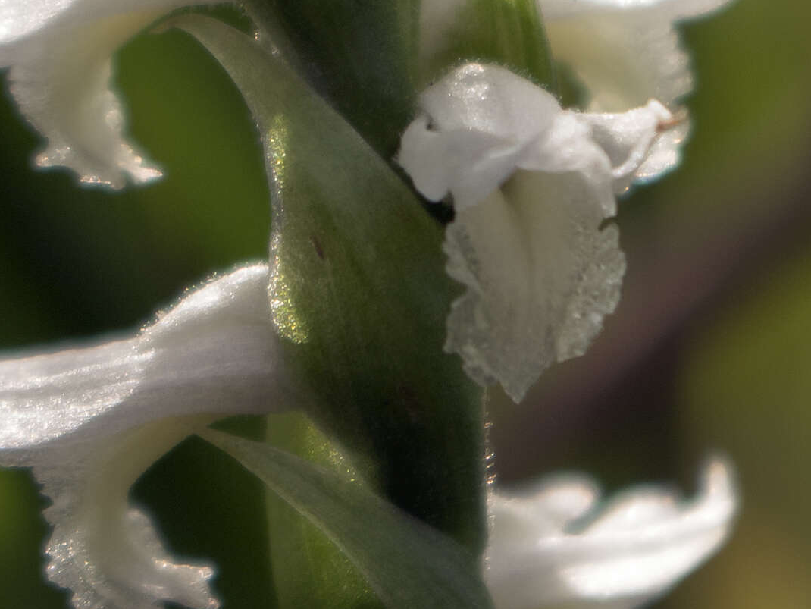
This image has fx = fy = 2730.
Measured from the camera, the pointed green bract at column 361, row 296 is 5.7 cm away.
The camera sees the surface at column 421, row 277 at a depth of 5.7 cm.
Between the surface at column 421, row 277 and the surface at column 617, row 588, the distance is 1.3 cm.
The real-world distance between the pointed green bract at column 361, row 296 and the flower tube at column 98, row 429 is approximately 0.7 cm.
